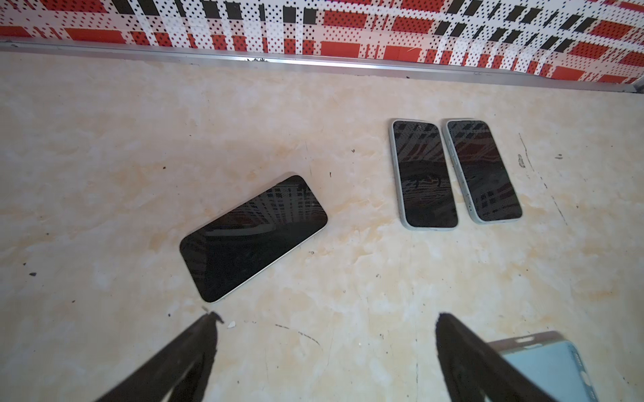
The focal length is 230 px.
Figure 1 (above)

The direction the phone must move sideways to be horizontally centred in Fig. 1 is left.
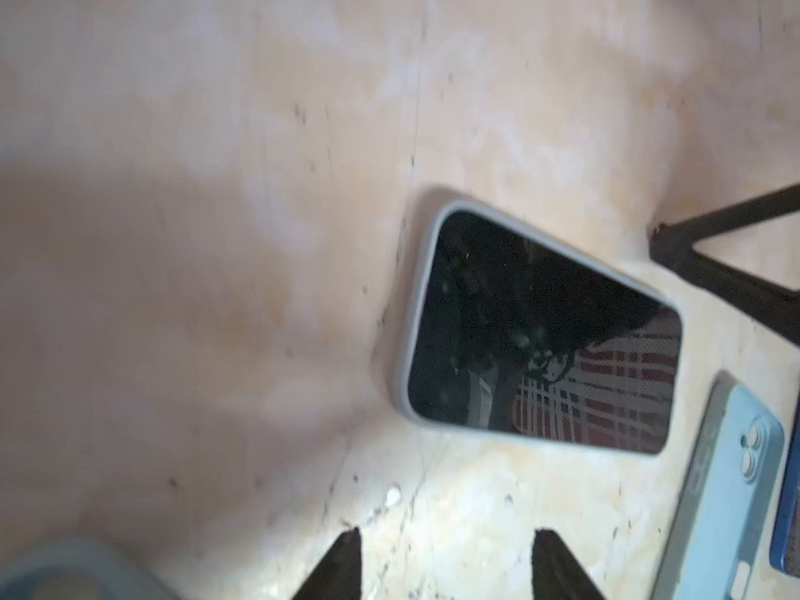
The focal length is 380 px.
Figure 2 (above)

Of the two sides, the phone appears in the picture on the right.
